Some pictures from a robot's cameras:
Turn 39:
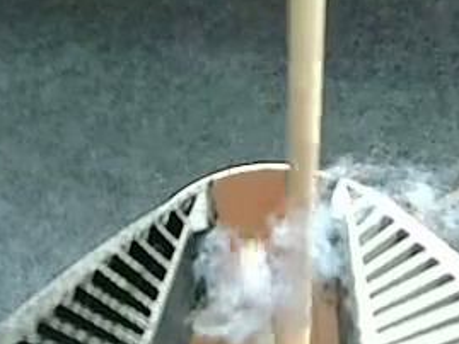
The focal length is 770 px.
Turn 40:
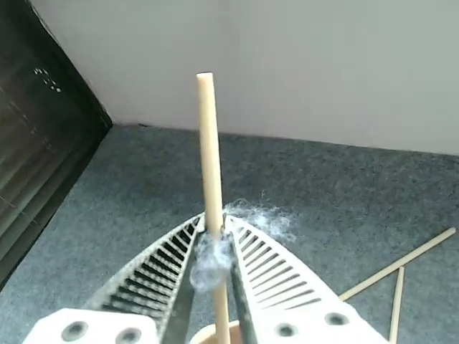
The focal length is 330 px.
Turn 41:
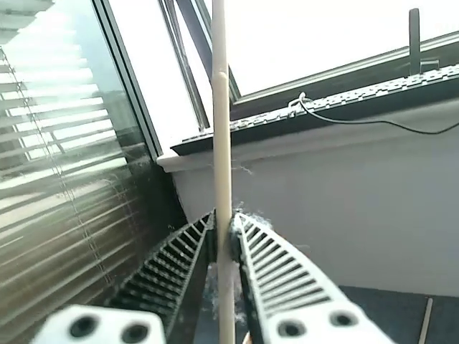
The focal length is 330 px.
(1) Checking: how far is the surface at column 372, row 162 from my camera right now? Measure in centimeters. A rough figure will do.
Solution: 45
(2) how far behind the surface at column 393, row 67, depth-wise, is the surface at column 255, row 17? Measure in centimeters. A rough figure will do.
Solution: 11
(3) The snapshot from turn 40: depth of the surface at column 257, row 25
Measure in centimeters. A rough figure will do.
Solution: 33
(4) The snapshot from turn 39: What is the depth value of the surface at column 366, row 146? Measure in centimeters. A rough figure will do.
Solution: 40
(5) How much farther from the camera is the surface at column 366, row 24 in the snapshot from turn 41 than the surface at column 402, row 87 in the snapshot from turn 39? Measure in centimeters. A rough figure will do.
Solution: 11
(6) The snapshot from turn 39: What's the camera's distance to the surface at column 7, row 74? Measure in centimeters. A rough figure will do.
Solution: 45
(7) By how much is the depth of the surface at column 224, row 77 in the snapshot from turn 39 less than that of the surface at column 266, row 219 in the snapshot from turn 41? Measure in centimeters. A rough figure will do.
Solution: 11
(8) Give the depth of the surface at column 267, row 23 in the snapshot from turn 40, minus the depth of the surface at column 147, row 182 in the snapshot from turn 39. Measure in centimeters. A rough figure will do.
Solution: -9
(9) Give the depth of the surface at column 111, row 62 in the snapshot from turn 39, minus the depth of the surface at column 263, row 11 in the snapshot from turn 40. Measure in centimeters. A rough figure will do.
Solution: 13
